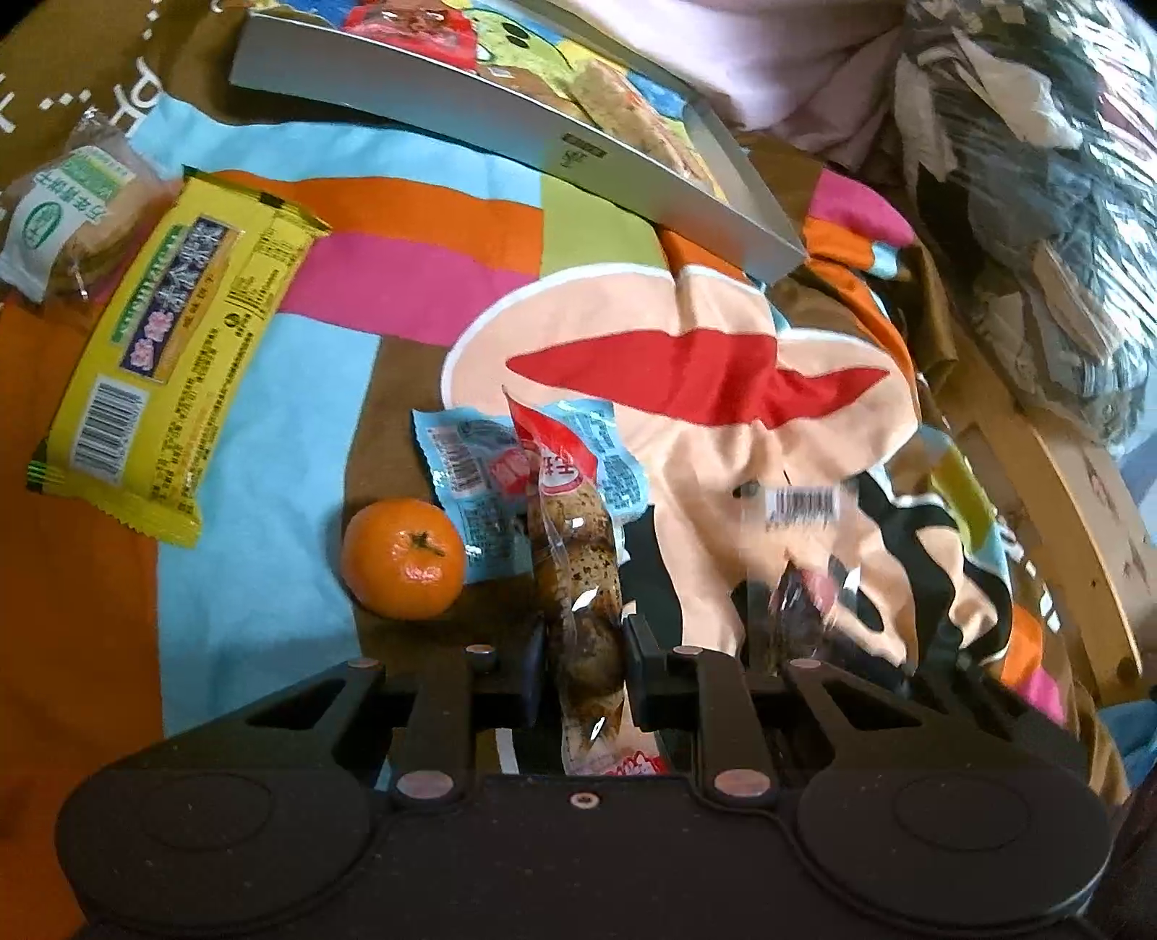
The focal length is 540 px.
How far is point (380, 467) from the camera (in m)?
0.163
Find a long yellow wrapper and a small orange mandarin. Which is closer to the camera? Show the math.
Long yellow wrapper: at (163, 362), depth ~ 10.7 cm
Small orange mandarin: at (403, 557), depth ~ 13.8 cm
Depths: 10.7 < 13.8
Closer: long yellow wrapper
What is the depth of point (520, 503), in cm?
18.0
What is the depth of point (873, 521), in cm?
27.0
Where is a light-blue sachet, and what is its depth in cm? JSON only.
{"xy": [471, 480], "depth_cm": 17.7}
